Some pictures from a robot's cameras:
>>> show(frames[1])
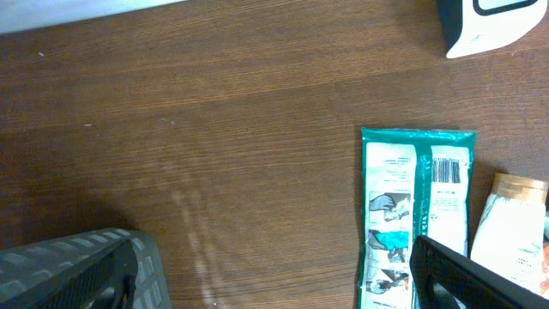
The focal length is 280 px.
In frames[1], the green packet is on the right.
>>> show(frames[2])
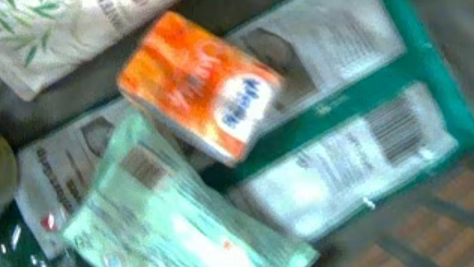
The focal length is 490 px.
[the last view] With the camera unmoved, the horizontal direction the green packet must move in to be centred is right.
